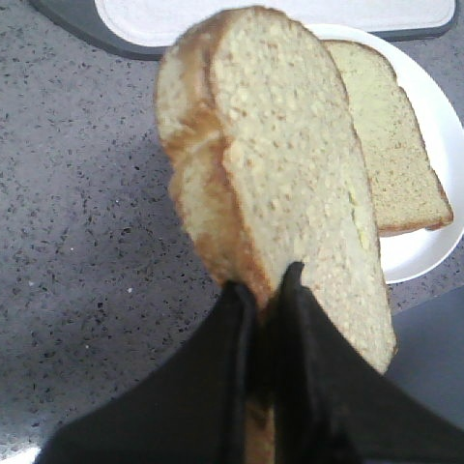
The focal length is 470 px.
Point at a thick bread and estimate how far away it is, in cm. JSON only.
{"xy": [411, 202], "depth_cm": 29.9}
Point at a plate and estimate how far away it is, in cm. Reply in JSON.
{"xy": [409, 255], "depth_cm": 31.3}
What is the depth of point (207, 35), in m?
0.120
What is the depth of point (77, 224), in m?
0.256
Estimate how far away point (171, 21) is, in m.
0.310
